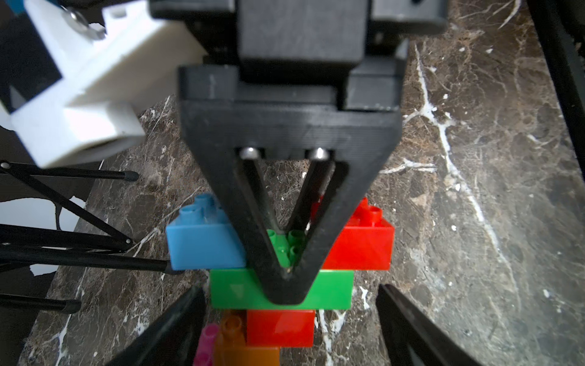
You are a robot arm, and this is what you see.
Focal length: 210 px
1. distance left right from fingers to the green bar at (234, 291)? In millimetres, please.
23 mm to the left
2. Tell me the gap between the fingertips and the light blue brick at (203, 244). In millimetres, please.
About 44 mm
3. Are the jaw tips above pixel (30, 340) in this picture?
Yes
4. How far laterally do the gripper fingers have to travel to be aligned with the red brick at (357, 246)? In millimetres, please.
30 mm to the right
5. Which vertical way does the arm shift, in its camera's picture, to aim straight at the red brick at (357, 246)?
Up
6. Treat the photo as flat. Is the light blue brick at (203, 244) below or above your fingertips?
Above
